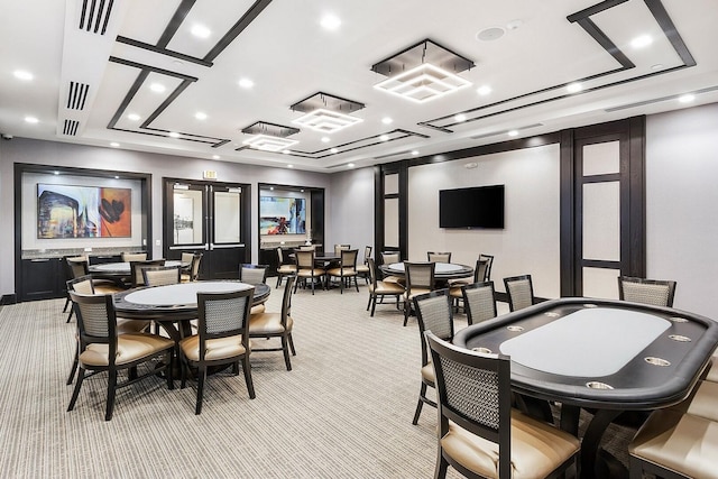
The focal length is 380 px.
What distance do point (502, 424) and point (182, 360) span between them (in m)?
2.96

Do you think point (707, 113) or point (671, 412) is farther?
point (707, 113)

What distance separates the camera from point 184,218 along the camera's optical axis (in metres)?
9.18

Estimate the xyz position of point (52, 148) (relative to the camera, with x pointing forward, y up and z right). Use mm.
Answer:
(7391, 1759, -5939)

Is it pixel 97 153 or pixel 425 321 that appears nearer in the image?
pixel 425 321

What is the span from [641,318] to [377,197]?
7.82m

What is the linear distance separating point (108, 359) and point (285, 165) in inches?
315

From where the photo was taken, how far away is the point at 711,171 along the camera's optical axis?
518 centimetres

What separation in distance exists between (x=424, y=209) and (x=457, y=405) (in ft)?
25.0

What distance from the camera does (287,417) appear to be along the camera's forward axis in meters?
2.92

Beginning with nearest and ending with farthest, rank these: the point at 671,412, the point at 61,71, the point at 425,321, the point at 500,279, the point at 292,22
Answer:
the point at 671,412 < the point at 425,321 < the point at 292,22 < the point at 61,71 < the point at 500,279

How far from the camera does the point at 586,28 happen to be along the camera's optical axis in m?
3.47

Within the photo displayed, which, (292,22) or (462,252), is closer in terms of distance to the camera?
(292,22)

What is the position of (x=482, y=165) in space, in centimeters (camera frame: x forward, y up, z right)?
(788, 153, 256)

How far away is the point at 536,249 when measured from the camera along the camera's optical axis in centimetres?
703

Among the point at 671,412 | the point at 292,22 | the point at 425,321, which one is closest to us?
the point at 671,412

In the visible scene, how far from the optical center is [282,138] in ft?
24.4

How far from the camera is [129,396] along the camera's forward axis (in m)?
3.26

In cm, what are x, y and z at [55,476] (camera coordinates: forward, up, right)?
(222, -138, -177)

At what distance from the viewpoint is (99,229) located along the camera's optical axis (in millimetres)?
8289

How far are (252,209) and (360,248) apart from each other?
3.18 m

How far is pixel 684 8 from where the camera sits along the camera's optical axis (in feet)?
10.4

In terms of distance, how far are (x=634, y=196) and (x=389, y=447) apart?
5527 millimetres
